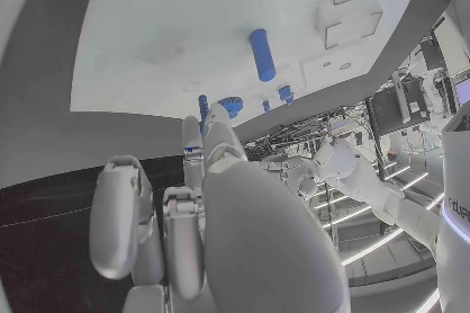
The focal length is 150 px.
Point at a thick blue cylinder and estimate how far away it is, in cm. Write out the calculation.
Location: (258, 38)
Edge pixels: (256, 31), (268, 80)
Size in the image = sqrt((268 - 256)**2 + (80 - 31)**2) = 50 px
Actual size ~ 4.2 cm
Distance from the camera = focal length * actual size / size in the image = 150 * 4.2 / 50 = 12.6 cm
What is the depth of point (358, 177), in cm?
36.4
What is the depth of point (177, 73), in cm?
15.2
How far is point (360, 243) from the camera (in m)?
3.042
